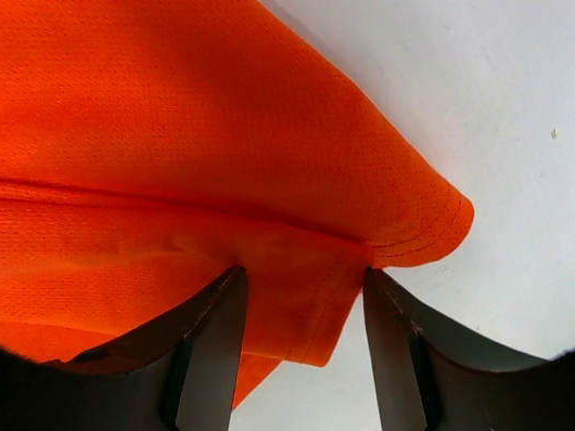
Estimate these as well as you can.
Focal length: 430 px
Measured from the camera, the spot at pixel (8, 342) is 15.2 cm away.
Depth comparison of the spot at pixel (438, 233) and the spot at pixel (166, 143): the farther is the spot at pixel (438, 233).
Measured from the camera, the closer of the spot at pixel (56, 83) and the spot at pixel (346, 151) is the spot at pixel (56, 83).
